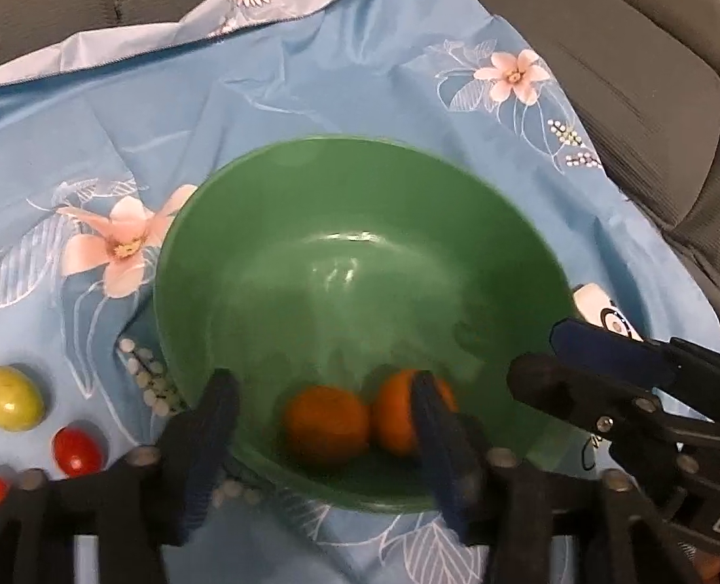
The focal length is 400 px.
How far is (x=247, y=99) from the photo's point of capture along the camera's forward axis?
36.1 cm

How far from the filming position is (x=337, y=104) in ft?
1.395

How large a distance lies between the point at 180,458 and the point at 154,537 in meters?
0.020

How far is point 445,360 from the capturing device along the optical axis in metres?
0.244

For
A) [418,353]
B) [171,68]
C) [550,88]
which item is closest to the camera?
[418,353]

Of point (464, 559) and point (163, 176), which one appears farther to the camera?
point (163, 176)

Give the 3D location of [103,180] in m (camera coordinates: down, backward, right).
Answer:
(-0.086, -0.256, -0.198)

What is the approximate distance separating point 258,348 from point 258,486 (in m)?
0.087

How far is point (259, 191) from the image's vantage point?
22.3 cm

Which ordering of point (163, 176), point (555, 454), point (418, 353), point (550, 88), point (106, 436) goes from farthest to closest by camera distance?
point (550, 88) → point (163, 176) → point (418, 353) → point (106, 436) → point (555, 454)

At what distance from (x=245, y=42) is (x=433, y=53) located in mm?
284

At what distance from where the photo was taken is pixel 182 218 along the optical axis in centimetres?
16.9

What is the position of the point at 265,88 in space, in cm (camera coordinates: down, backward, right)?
(-22.0, -38.6, -9.9)

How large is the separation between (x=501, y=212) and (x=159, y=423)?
22.2 centimetres

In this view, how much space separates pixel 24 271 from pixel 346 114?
0.356 meters

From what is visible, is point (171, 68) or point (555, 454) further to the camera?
point (171, 68)

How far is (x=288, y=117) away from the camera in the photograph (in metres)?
0.380

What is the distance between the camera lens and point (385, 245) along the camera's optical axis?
0.916 feet

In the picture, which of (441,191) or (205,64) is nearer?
(441,191)

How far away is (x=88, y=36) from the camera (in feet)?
1.036

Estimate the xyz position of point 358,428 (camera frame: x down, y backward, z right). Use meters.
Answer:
(0.063, -0.178, 0.000)

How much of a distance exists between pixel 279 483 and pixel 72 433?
0.117 metres

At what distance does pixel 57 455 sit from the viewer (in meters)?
0.142
